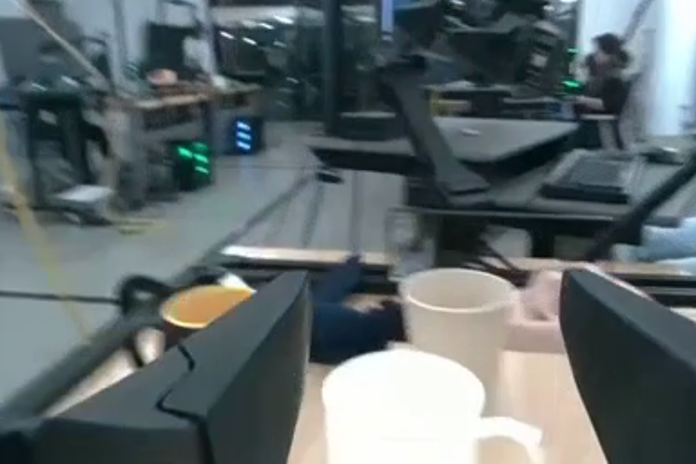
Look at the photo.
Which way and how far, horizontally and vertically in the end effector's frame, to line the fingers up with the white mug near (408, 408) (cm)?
0.2 cm right, 16.9 cm down.
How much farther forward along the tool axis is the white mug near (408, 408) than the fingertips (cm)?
Roughly 17.3 cm.
